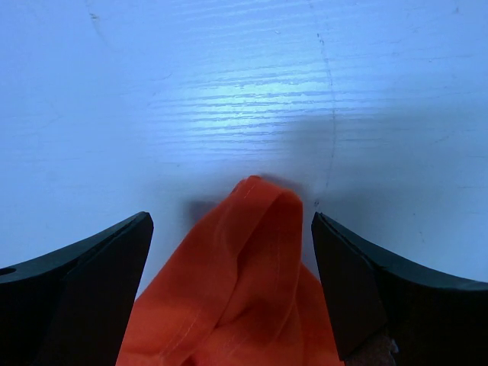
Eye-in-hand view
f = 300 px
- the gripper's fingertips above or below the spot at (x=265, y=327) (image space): Above
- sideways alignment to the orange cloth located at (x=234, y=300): Right by 0.1cm
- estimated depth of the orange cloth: 17.0cm
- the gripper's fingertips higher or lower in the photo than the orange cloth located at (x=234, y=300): Higher
